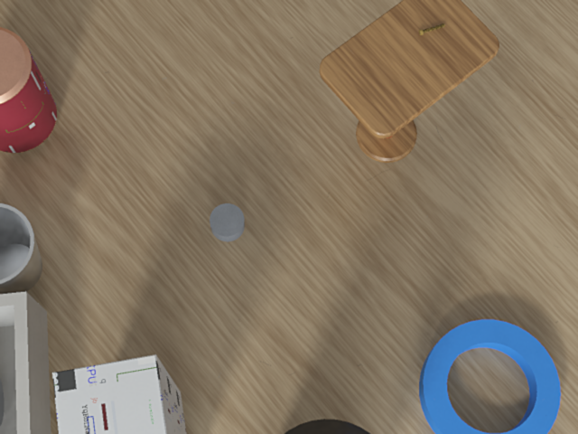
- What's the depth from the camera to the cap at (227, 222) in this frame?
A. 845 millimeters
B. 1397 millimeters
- A
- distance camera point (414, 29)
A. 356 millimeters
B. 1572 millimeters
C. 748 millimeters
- C
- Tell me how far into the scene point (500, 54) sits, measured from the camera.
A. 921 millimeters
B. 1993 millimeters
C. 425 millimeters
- A
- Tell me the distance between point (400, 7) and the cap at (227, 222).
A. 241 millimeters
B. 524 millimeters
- A
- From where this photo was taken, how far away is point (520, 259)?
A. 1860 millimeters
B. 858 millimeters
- B
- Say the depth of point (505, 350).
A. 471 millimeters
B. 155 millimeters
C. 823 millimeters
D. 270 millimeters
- C
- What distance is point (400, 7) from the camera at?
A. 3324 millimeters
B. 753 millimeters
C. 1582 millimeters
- B
